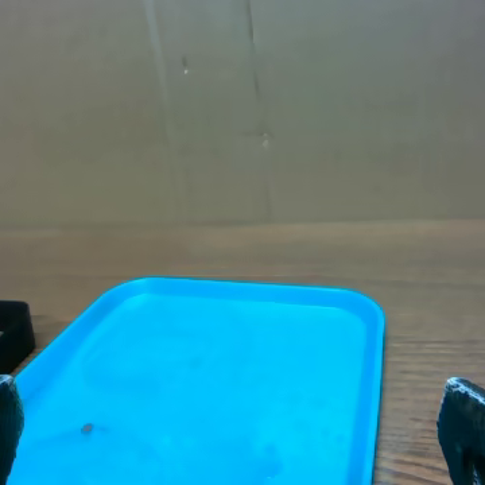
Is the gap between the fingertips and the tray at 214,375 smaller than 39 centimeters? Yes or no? Yes.
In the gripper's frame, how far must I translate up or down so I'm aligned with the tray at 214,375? Down 18.3 centimeters.
